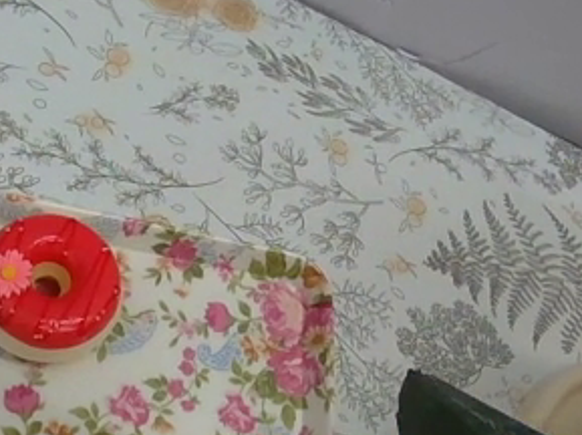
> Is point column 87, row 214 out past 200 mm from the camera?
Yes
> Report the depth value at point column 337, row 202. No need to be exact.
463 mm
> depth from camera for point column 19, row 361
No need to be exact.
340 mm
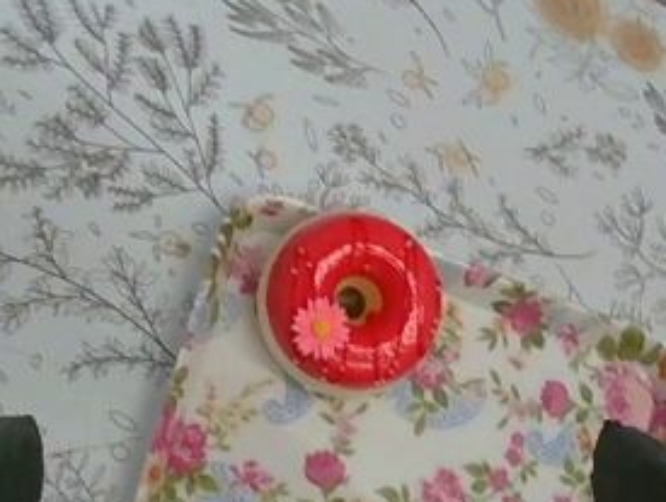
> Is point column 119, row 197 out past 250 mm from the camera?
Yes
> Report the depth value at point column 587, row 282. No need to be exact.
421 mm
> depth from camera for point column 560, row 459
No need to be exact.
383 mm
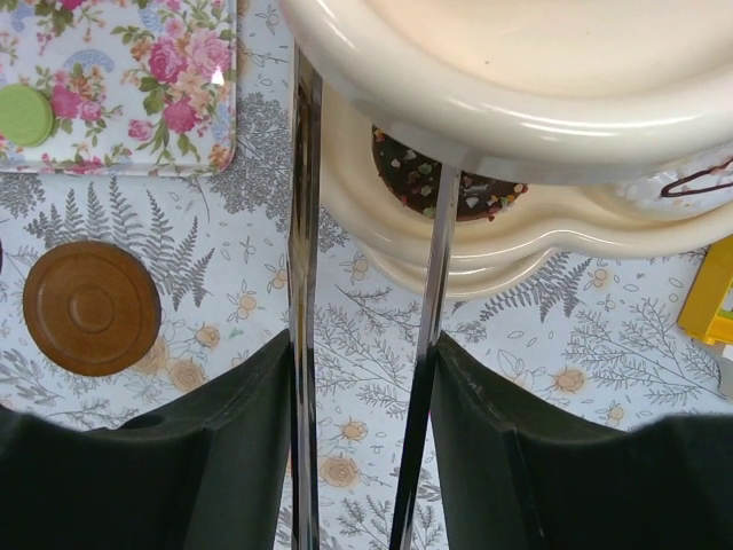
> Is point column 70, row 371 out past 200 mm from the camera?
Yes
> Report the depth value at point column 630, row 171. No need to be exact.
78 mm
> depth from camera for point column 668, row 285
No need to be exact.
329 mm
